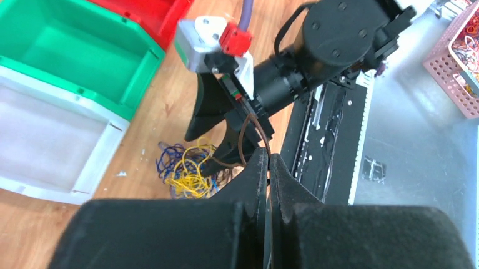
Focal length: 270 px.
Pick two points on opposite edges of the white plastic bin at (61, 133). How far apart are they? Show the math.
True size: about 12.1 cm
Edge pixels: (26, 195), (66, 91)
Size in pixels = sqrt((66 - 26)^2 + (195 - 91)^2) = 111 px
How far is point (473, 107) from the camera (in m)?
0.64
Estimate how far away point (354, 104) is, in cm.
56.4
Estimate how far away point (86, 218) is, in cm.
3.3
